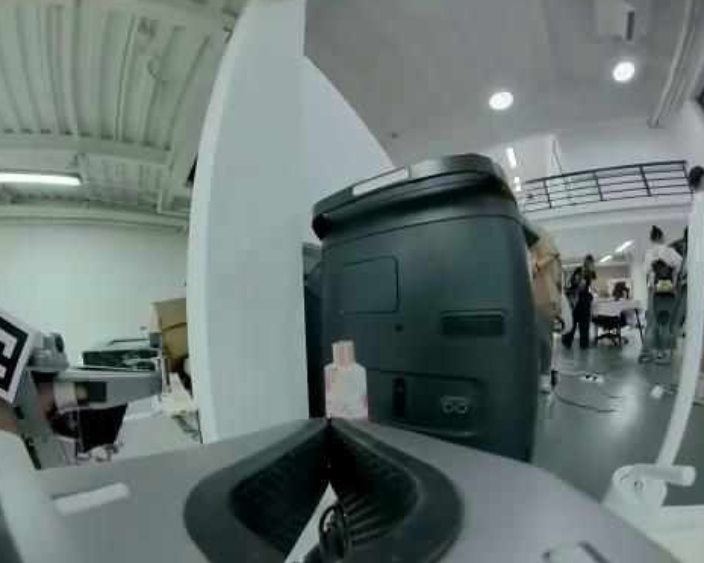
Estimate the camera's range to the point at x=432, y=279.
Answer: I'd estimate 457 mm.
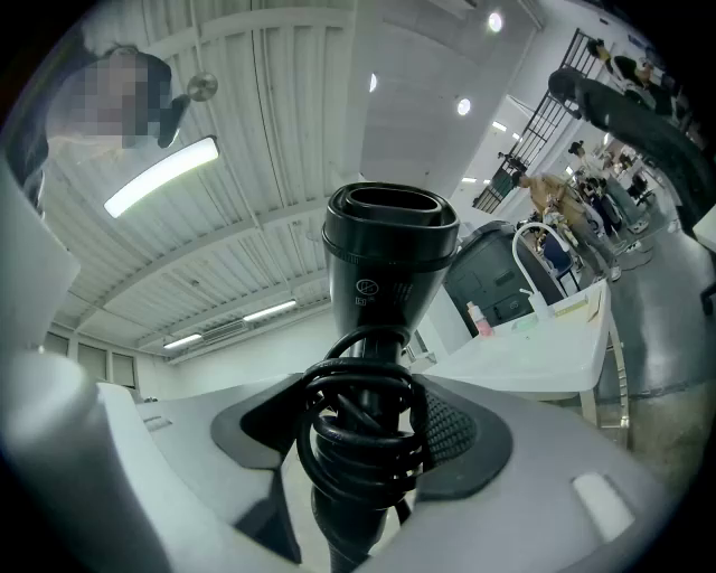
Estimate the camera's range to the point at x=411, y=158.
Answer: I'd estimate 3923 mm.
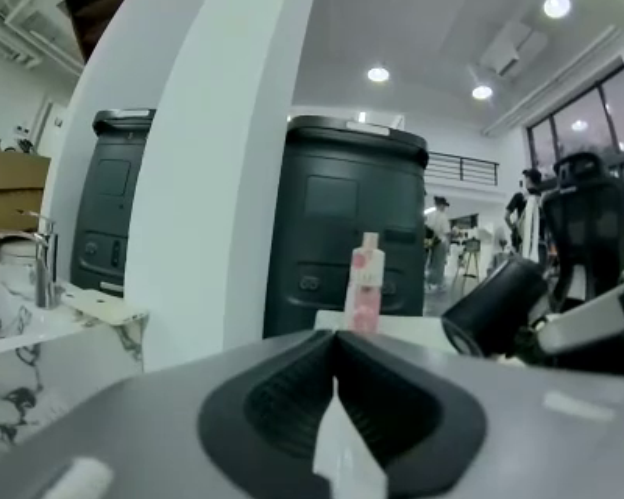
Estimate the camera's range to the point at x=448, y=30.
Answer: I'd estimate 3097 mm.
